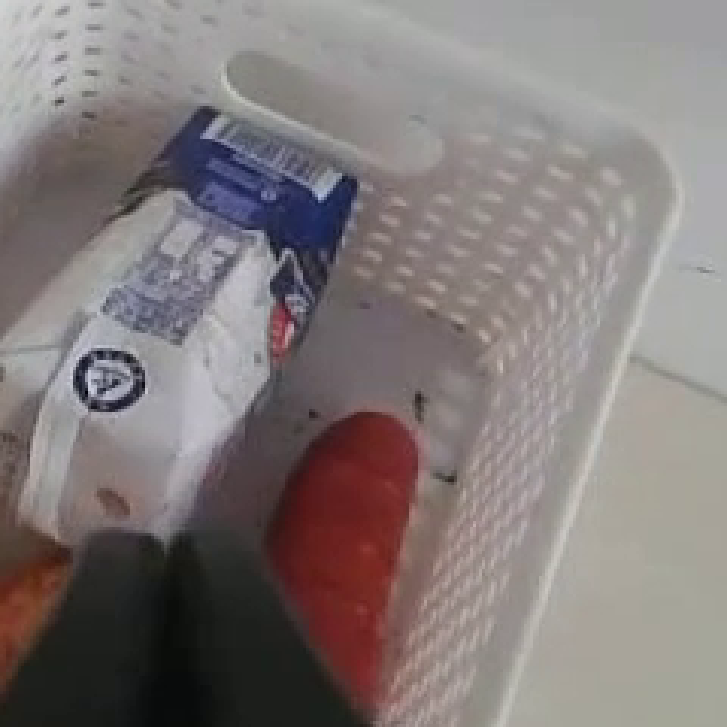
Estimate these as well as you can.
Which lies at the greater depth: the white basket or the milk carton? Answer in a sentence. The white basket is deeper.
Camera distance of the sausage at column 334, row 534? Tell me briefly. Close to 0.314 m.
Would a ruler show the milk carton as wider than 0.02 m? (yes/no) yes
